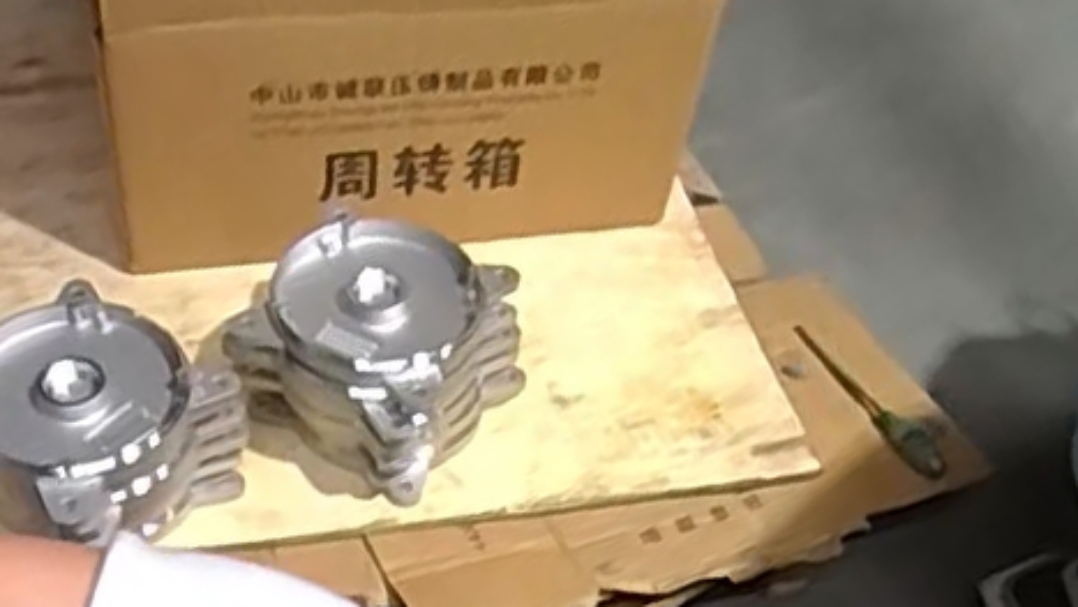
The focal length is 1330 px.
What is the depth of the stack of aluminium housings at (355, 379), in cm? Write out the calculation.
Edges: (464, 249), (305, 442)
Real size ≈ 16.3 cm
Apparent size = √((464 − 305)² + (442 − 249)²) = 250 px
Distance = focal length × real size ÷ apparent size = 1330 × 16.3 ÷ 250 = 86.7 cm
